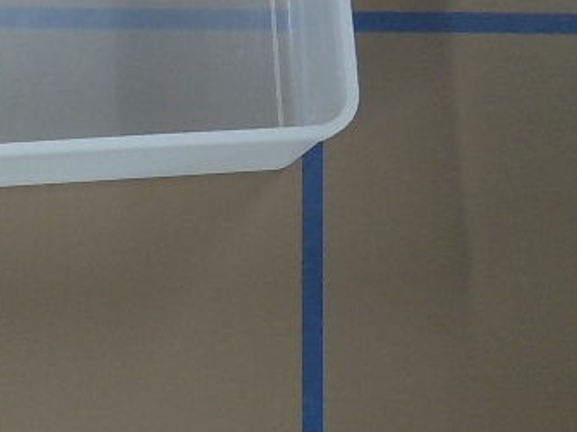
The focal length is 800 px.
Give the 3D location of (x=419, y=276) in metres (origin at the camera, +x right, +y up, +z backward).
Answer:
(0.061, -0.029, -0.382)

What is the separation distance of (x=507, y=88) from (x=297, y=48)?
0.10 m

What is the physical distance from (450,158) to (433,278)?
0.06m

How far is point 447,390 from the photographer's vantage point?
376 millimetres

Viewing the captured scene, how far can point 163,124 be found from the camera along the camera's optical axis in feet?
1.25

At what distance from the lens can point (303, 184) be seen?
38.3 cm

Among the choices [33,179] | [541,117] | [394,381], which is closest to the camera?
[33,179]

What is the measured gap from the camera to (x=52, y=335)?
1.185 feet

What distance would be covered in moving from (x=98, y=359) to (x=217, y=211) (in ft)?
0.29

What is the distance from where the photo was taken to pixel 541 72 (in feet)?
1.32

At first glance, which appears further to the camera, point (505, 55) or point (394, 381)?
point (505, 55)

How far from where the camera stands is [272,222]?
379mm

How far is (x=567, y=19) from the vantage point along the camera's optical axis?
1.332 ft

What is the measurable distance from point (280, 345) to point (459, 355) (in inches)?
3.28

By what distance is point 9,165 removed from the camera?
0.31m

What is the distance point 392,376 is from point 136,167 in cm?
15.3

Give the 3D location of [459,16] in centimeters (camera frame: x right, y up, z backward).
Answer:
(8.1, 9.5, -40.1)

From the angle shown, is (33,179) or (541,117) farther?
(541,117)

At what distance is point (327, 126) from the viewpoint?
0.922ft

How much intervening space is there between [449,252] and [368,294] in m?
0.04

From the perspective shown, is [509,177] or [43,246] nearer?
[43,246]

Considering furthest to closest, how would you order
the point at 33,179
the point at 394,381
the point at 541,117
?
the point at 541,117
the point at 394,381
the point at 33,179

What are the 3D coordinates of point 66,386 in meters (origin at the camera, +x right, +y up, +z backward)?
(-0.103, -0.079, -0.359)
